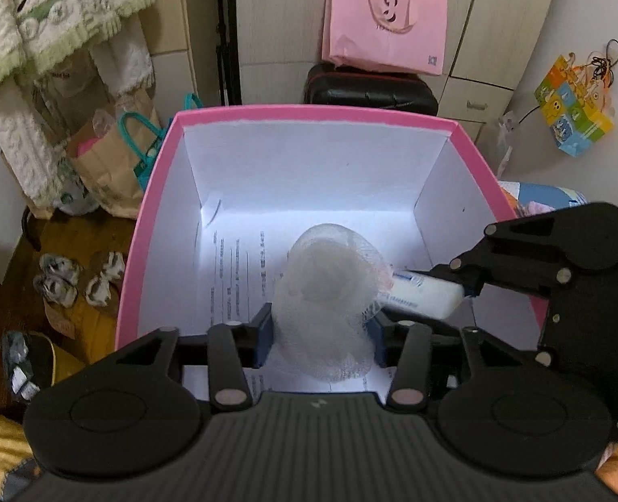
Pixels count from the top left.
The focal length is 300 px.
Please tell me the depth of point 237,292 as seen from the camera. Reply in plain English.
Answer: 22.4 cm, roughly.
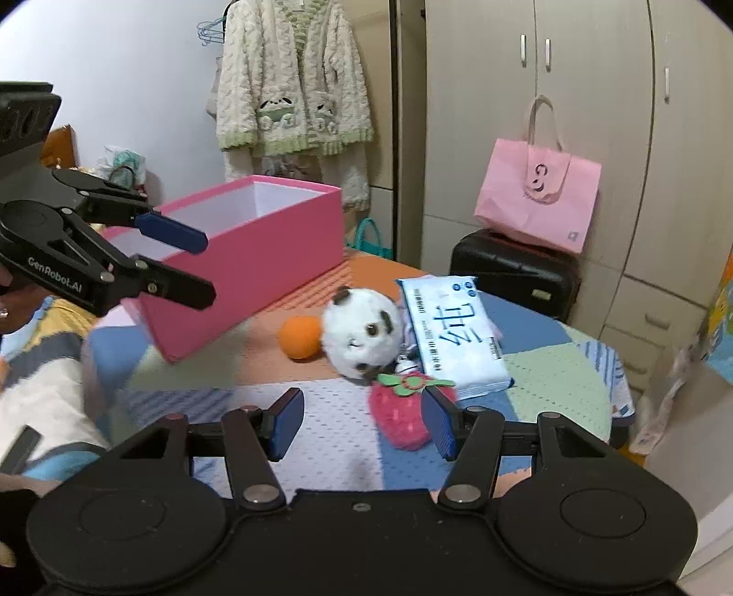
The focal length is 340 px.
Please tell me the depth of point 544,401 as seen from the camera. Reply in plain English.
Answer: 26.8 cm, roughly.
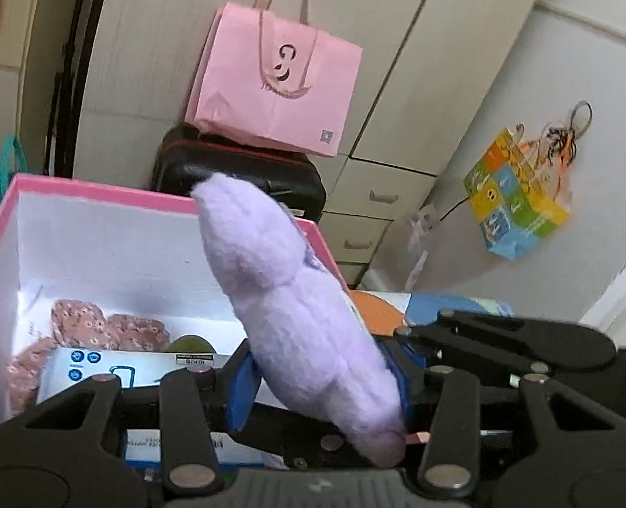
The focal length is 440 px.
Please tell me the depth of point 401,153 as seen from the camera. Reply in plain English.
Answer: 120.8 cm, roughly.
